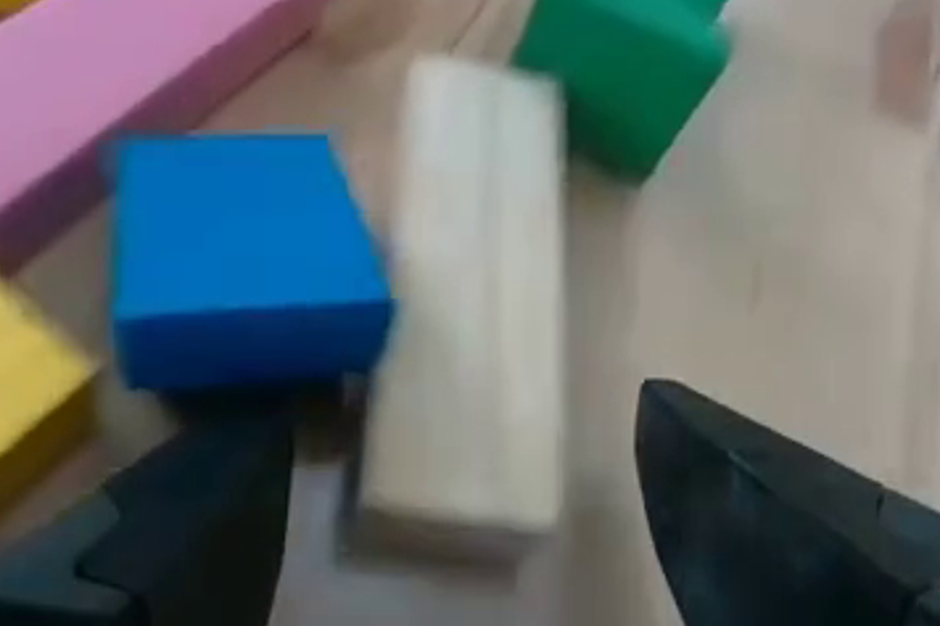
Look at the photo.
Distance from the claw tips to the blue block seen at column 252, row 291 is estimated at 1.4 inches.
